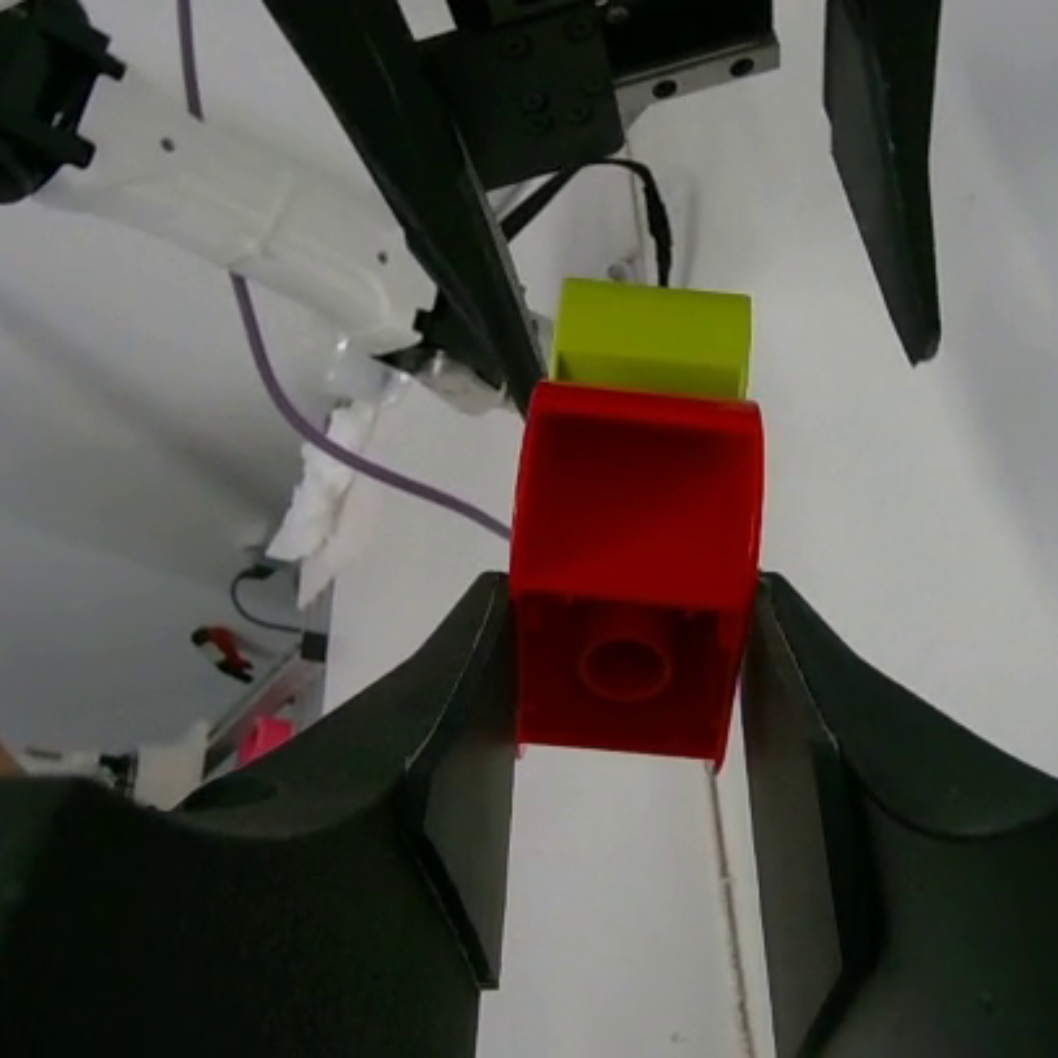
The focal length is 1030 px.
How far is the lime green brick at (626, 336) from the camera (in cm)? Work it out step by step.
True span ≈ 3.1 cm
Endpoints: (557, 330), (749, 348)
Span in pixels = √((749 - 557)² + (348 - 330)²) = 193 px
Depth = focal length · true span / span in pixels = 1030 · 3.1 / 193 = 16.5 cm
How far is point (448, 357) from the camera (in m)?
0.593
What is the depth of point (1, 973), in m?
0.033
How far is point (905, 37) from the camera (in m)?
0.200
